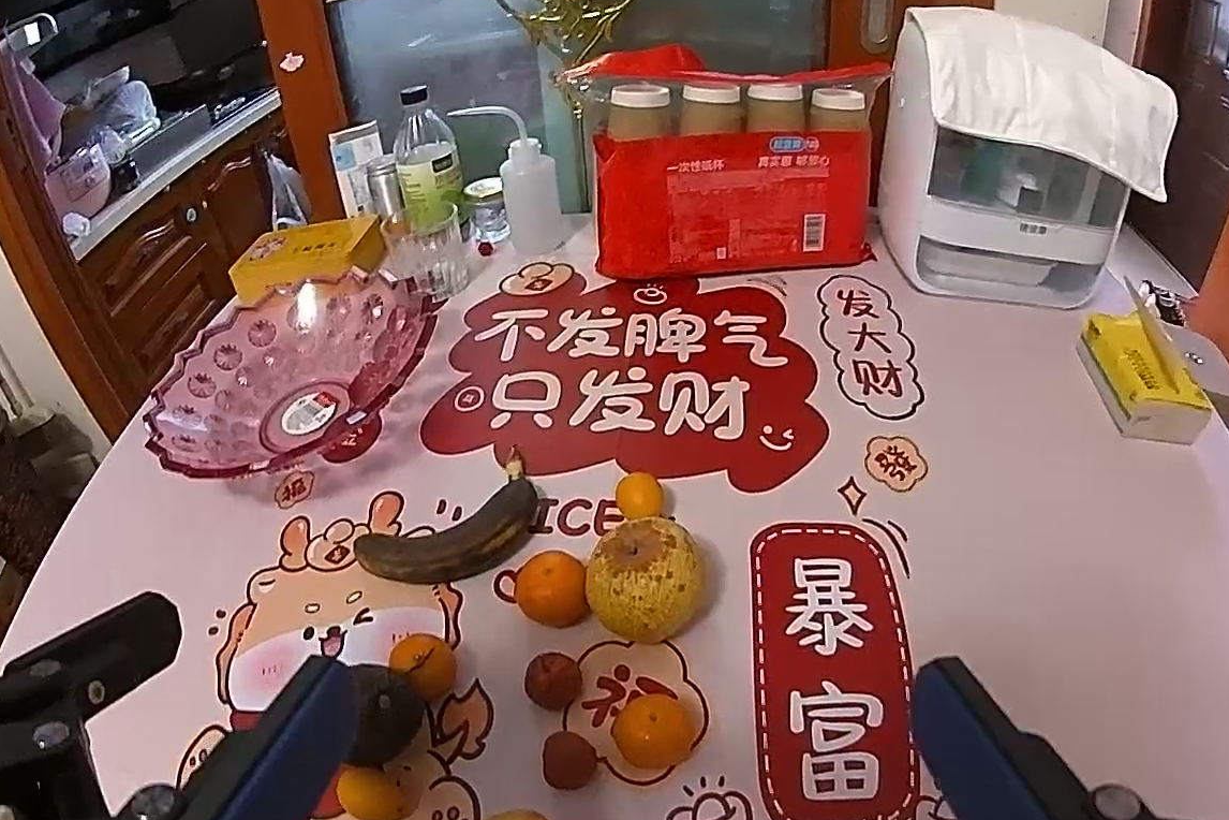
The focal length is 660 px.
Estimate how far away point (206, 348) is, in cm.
52.3
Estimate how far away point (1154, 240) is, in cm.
218.1
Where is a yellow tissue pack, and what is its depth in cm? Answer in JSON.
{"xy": [1143, 374], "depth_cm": 45.5}
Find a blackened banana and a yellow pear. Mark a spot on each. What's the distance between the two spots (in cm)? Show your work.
Blackened banana: at (449, 540), depth ≈ 40.5 cm
Yellow pear: at (643, 577), depth ≈ 34.7 cm
Offset in the image plane ≈ 12.3 cm
Depth offset = 40.5 − 34.7 = 5.8 cm
Total distance = √(offset in the image plane² + depth offset²) = √(12.3² + 5.8²) = 13.6 cm
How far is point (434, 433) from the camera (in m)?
0.513
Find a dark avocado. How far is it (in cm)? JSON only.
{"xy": [385, 714], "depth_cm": 28.9}
